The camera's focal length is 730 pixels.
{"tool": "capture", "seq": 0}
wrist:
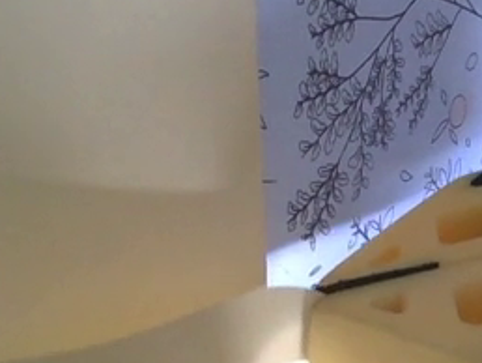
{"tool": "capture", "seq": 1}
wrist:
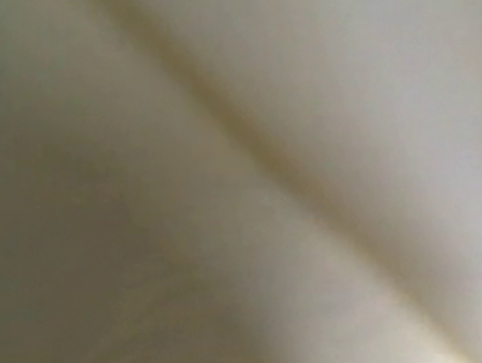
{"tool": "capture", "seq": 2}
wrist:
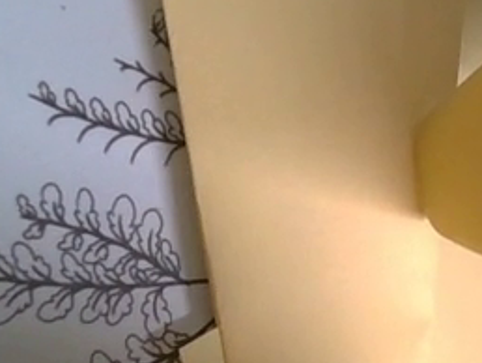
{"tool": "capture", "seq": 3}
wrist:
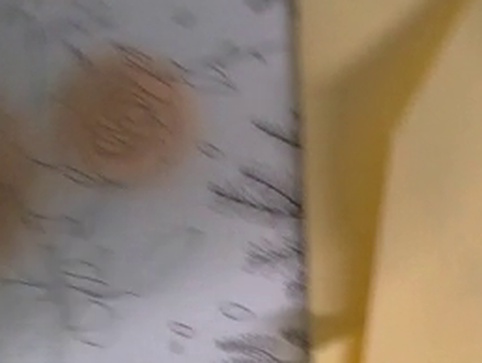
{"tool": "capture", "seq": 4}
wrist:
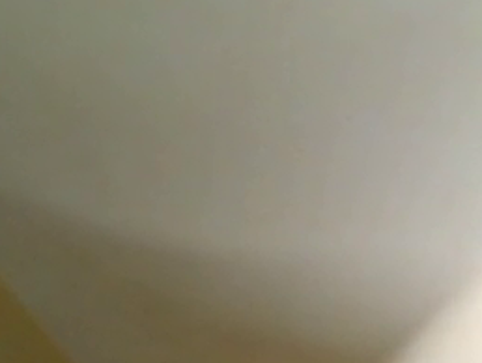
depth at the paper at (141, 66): 2.4 inches
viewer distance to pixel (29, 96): 2.2 inches
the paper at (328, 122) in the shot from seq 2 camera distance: 3.9 inches
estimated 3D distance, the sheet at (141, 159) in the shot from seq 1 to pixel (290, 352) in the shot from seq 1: 1.3 inches
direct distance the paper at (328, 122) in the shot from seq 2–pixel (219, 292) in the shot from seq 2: 1.1 inches
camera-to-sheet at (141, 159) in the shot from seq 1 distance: 3.2 inches
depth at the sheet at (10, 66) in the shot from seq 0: 3.8 inches
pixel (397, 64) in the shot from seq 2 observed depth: 4.2 inches
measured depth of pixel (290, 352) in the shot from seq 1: 3.8 inches
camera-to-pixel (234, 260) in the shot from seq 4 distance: 2.7 inches
